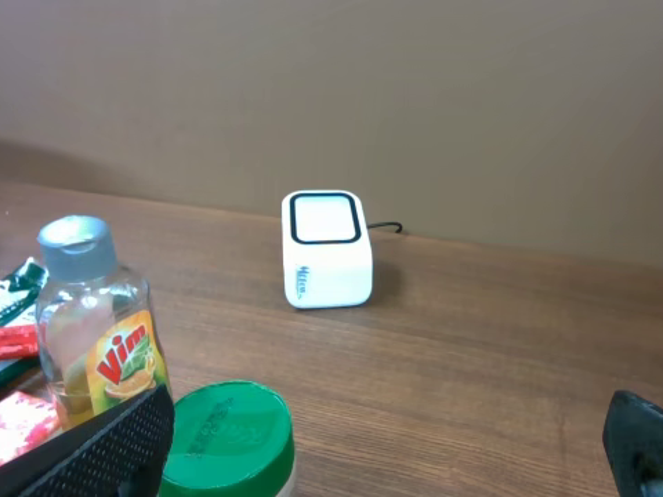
If the green lid were removed, would the number of items to the right of the gripper, from the camera's view, go down?
=> no
A guess about which side of the bottle @ <104, 365> the green lid is on turned out correct. Which side was guessed, right or left?
=> right
In an unaltered print of this photo, which half, right or left, should you tell a friend to check for the bottle @ <104, 365>?
=> left
Scanning this photo from top to bottom, which of the bottle @ <104, 365> or the green lid do you reach last?
=> the green lid
Rotating the picture 90 degrees counterclockwise, which would sit farther right, the green lid or the bottle @ <104, 365>?
=> the green lid
